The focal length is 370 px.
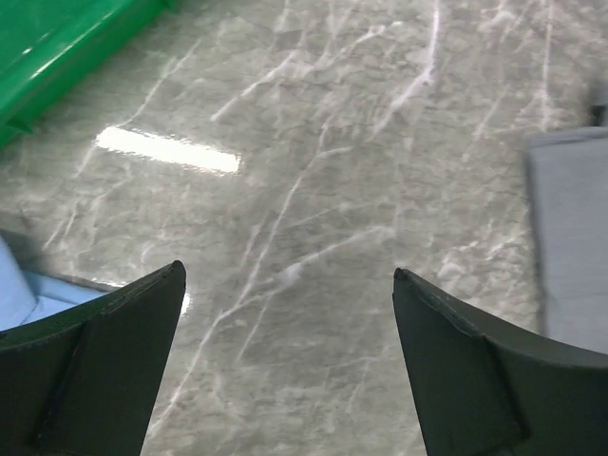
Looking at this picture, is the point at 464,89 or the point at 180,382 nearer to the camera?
the point at 180,382

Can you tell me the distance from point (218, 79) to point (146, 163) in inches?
3.19

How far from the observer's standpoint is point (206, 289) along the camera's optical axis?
283mm

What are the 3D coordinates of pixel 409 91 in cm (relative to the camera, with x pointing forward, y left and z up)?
(30.0, -8.7, 11.2)

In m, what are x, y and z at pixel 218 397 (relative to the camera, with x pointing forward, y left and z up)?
(0.292, 0.067, -0.132)

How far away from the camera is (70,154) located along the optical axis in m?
0.257

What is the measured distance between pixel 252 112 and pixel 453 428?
244 mm

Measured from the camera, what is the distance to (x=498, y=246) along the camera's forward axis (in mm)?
328

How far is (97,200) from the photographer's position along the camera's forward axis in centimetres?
26.3

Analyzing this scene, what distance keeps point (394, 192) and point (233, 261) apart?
141 millimetres

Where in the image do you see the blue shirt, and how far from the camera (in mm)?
(28, 290), 238 mm

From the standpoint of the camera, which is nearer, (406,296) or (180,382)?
(406,296)

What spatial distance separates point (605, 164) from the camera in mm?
342

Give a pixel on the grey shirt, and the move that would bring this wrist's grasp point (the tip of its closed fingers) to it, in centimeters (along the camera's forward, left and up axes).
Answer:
[570,237], offset (19.2, -25.5, 1.1)

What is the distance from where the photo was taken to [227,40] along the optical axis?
0.270 metres

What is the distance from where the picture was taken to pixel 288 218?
290 millimetres

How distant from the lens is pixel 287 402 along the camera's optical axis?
30.3cm

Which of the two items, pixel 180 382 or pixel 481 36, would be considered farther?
pixel 481 36

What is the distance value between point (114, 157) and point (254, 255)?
12.2 centimetres
